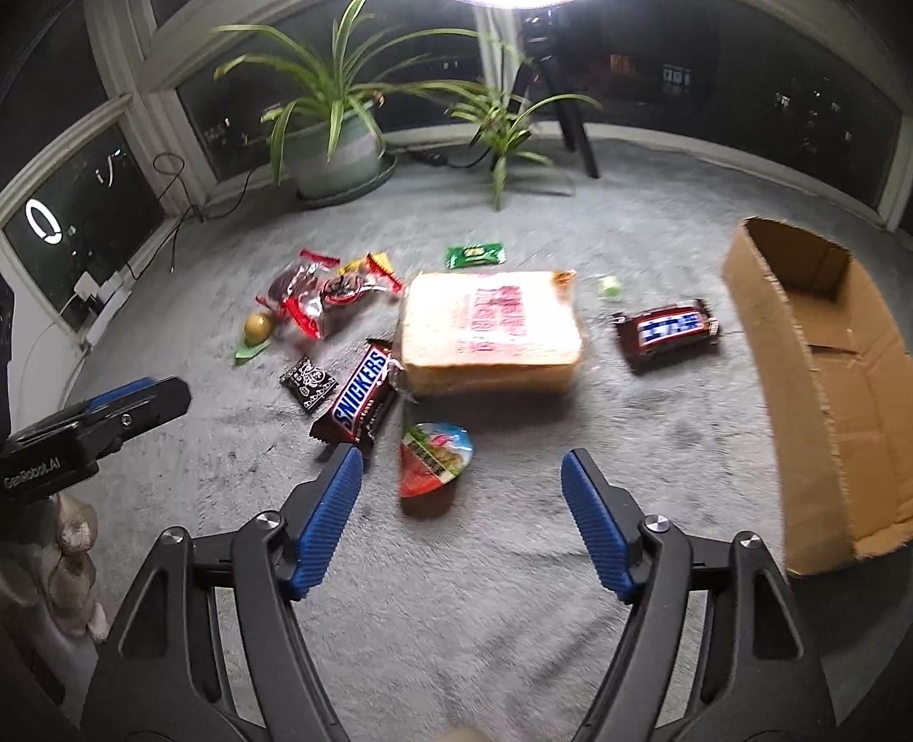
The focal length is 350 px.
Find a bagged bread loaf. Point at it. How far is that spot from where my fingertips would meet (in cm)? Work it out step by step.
Where the fingertips would meet: pixel (461, 458), depth ≈ 12.9 cm
Bagged bread loaf: pixel (473, 331), depth ≈ 19.6 cm
Forward = object depth - fingertip depth = 19.6 - 12.9 = 6.7 cm
Right of the fingertips ≈ 0.7 cm
Down from the fingertips ≈ -5.3 cm
Distance = √(forward² + right² + down²) = √(6.7² + 0.7² + (-5.3)²) = 8.6 cm
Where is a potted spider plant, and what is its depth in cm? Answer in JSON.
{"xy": [312, 134], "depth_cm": 32.0}
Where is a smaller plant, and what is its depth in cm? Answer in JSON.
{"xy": [505, 132], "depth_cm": 31.4}
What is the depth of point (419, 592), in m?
0.153
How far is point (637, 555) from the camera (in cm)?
6.7
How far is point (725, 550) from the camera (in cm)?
6.1
